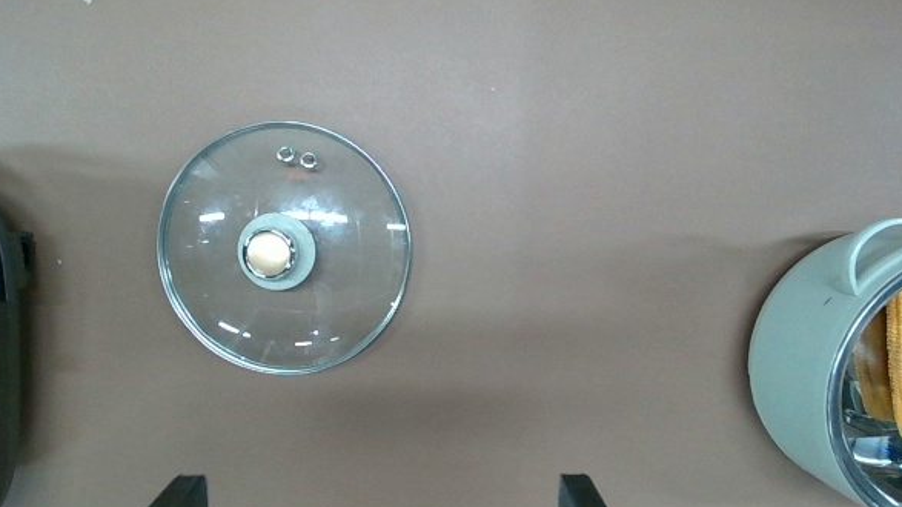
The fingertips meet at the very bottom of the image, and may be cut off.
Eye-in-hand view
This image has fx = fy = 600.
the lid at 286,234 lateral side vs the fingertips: Left.
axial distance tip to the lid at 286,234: 35.2cm.
